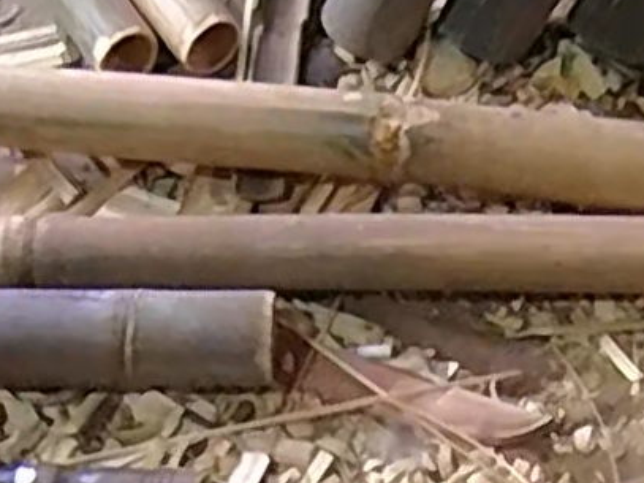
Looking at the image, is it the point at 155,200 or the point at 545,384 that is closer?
the point at 545,384

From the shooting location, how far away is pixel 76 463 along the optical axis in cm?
60.8

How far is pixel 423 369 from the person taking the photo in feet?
2.114

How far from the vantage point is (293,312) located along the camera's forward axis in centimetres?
66.7

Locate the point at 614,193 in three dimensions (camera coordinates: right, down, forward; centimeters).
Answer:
(18.4, -3.0, 67.5)

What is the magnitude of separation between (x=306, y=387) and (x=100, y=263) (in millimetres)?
147

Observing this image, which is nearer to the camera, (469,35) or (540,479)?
(540,479)

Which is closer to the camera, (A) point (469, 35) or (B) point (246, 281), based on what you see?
(B) point (246, 281)

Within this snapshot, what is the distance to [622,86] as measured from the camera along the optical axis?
769 mm

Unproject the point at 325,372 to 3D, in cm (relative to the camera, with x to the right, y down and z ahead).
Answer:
(0.2, 7.9, 64.1)

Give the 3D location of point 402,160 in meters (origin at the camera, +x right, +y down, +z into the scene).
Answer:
(0.051, -0.051, 0.674)

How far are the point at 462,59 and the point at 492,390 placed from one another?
0.263 meters

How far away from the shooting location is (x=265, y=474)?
0.606 metres

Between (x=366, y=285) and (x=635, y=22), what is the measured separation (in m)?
0.278

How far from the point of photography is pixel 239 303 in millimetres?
613

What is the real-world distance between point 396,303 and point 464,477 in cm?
11.9

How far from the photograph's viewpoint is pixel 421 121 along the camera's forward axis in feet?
2.199

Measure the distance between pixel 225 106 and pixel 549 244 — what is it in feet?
0.715

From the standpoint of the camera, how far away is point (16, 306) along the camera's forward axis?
60.6 cm

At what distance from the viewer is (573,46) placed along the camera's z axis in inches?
30.55

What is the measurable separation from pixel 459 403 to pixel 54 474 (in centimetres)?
23.7
